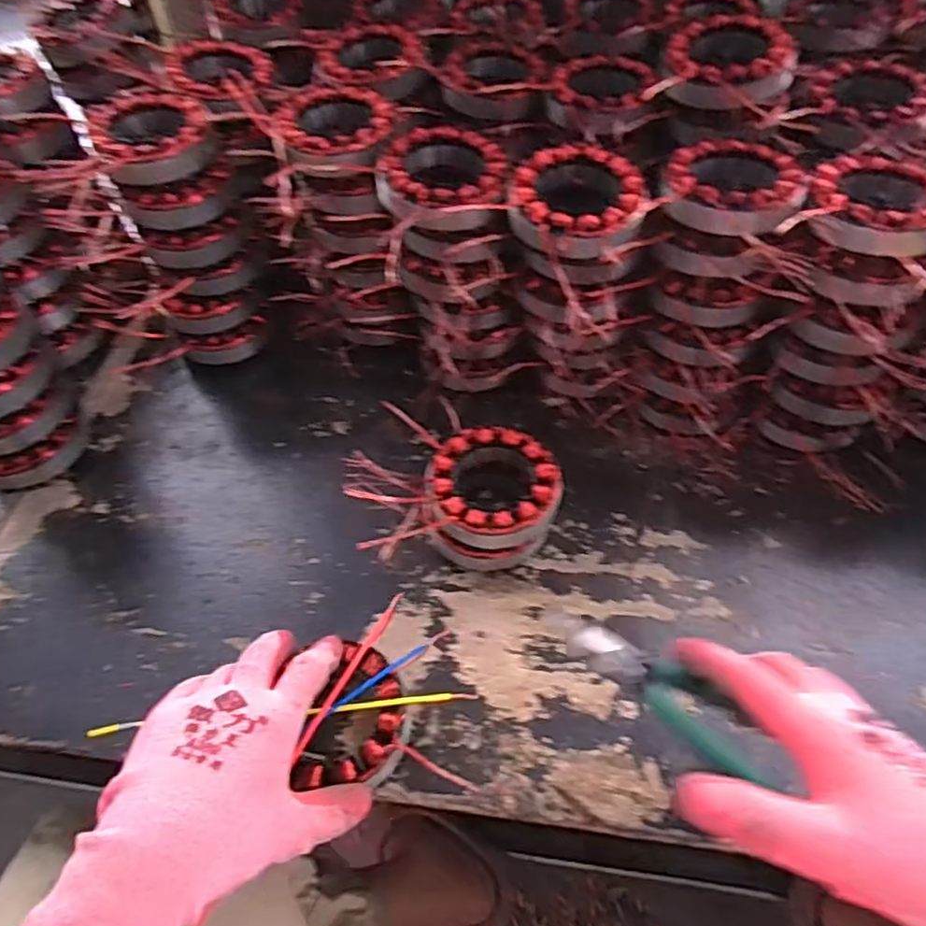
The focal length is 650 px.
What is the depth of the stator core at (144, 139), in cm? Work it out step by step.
Endpoints: (89, 137), (216, 137)
Real size ≈ 9.2 cm
Size in the image = 216 − 89 = 127 px
Depth = focal length × real size ÷ size in the image = 650 × 9.2 ÷ 127 = 47.1 cm
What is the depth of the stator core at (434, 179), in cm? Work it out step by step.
Endpoints: (375, 177), (508, 177)
Real size ≈ 9.0 cm
Size in the image = 508 − 375 = 133 px
Depth = focal length × real size ÷ size in the image = 650 × 9.0 ÷ 133 = 44.0 cm
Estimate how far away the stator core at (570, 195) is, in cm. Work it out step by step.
Endpoints: (507, 202), (650, 202)
Real size ≈ 9.3 cm
Size in the image = 650 − 507 = 143 px
Depth = focal length × real size ÷ size in the image = 650 × 9.3 ÷ 143 = 42.3 cm
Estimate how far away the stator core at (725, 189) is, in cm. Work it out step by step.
Endpoints: (660, 182), (806, 195)
Real size ≈ 9.4 cm
Size in the image = √((806 − 660)² + (195 − 182)²) = 147 px
Depth = focal length × real size ÷ size in the image = 650 × 9.4 ÷ 147 = 41.6 cm
